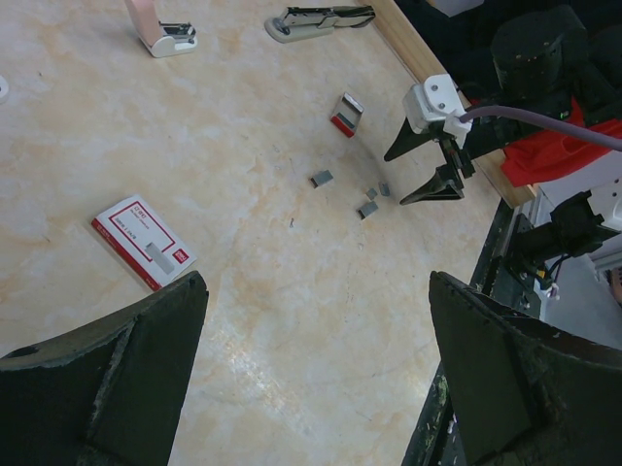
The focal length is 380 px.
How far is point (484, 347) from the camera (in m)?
0.099
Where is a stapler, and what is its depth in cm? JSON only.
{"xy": [298, 23], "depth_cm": 52.6}
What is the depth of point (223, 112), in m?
0.396
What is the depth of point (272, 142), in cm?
42.2
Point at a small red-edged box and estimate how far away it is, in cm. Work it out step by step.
Location: (348, 111)
Endpoints: (335, 108), (359, 121)
Span in the image = √((359 − 335)² + (121 − 108)²) = 27 px
Actual span ≈ 4.0 cm
Depth = focal length × actual span ÷ span in the image = 380 × 4.0 ÷ 27 = 56.3 cm
